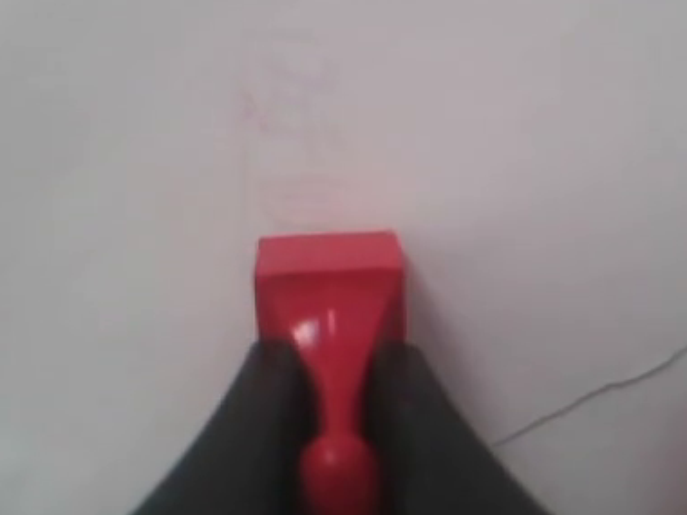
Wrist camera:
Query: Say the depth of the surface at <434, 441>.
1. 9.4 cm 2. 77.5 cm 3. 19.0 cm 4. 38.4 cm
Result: 1
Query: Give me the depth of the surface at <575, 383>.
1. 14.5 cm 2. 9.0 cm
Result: 1
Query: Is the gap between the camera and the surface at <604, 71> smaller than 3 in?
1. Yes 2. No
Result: 2
